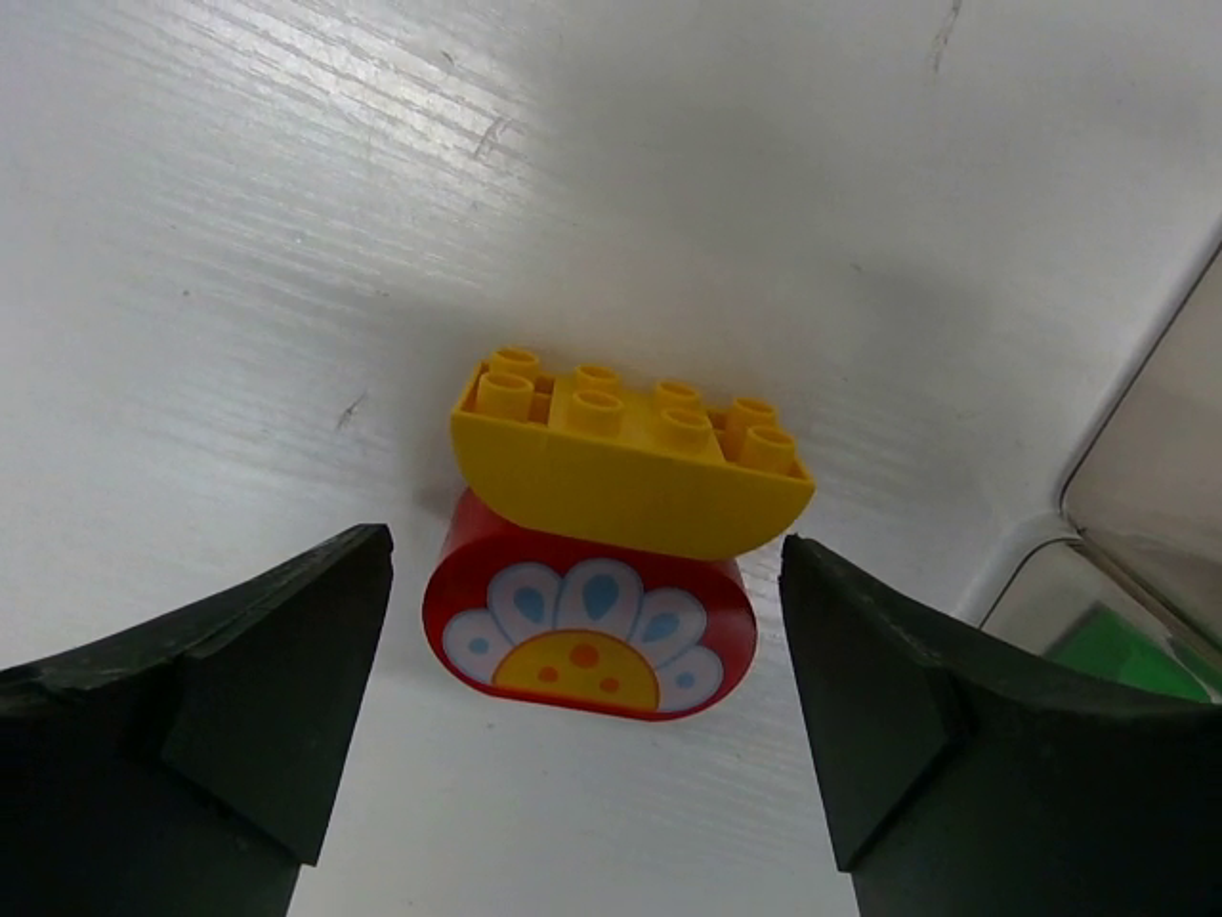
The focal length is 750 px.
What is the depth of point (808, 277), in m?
0.147
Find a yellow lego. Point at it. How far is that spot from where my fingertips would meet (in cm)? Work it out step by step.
Where the fingertips would meet: at (580, 549), depth ≈ 14.9 cm
Yellow lego: at (579, 457), depth ≈ 12.6 cm
Forward = object depth - fingertip depth = 12.6 - 14.9 = -2.3 cm
Right of the fingertips ≈ 0.1 cm
Down from the fingertips ≈ -1.8 cm
Distance = √(forward² + right² + down²) = √((-2.3)² + 0.1² + (-1.8)²) = 2.9 cm
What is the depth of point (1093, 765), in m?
0.052
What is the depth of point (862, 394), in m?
0.157
